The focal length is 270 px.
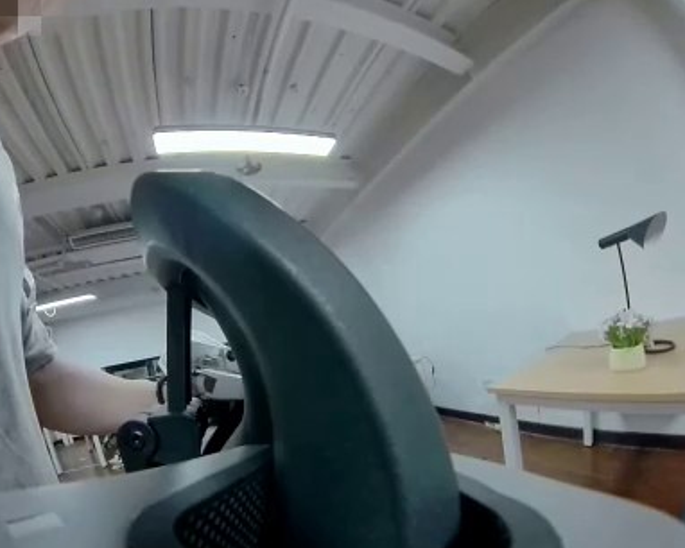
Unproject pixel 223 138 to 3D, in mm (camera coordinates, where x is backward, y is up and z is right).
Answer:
(-1504, 821, -701)

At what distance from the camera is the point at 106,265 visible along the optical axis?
10.772 ft

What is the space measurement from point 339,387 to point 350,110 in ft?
8.703

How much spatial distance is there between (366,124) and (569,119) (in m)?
1.725

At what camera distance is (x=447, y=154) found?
2041 millimetres

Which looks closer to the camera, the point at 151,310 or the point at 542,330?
the point at 542,330

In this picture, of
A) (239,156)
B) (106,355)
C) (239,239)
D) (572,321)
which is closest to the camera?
(239,239)

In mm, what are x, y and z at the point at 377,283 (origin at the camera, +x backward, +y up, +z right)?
(-3054, -106, 395)

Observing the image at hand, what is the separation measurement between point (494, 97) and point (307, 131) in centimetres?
128.8

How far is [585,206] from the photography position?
1.216m

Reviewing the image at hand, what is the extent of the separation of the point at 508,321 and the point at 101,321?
5.490 m

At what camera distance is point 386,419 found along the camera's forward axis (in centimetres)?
5.7

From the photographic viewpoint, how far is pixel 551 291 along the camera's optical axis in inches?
55.82

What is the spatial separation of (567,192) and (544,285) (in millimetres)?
578

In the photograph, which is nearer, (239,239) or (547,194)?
(239,239)

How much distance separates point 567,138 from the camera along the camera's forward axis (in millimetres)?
1252

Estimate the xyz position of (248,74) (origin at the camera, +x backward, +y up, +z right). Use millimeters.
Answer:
(-1665, 1401, -641)

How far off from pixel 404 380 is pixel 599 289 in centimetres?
177.9

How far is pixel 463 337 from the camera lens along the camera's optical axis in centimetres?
204.1

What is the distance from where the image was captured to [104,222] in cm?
256.2

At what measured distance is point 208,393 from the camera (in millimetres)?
253

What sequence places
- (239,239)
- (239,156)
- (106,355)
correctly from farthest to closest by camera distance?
(106,355) > (239,156) > (239,239)
